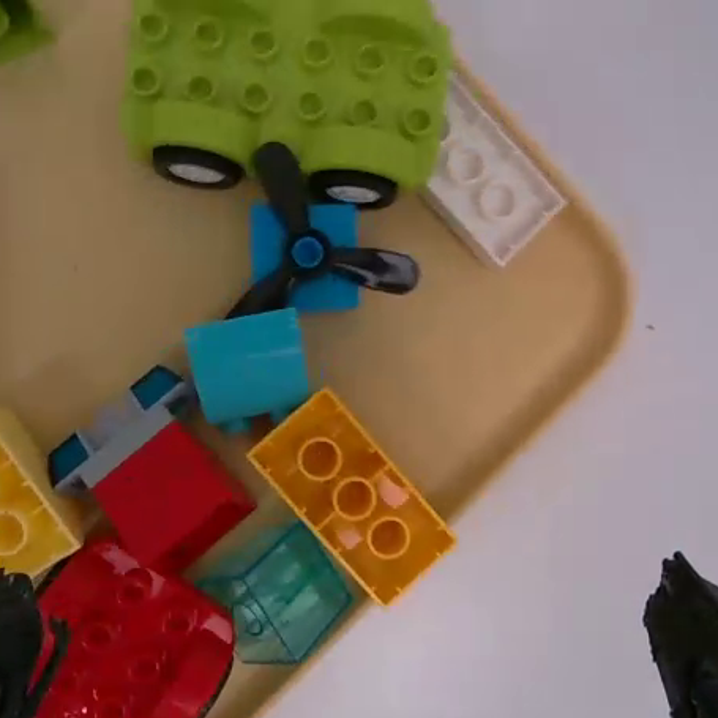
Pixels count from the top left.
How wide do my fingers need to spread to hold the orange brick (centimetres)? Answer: 3.2cm
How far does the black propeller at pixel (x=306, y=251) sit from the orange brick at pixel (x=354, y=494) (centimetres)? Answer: 7.4cm
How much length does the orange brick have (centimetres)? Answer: 6.4cm
